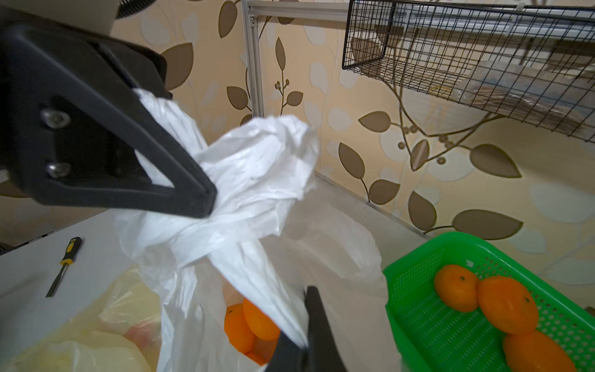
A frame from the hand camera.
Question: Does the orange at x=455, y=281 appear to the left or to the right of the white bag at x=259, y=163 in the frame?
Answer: right

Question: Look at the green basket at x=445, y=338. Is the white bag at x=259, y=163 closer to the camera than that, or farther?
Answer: closer

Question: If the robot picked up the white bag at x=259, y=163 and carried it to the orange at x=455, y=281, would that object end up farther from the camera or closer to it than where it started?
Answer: farther

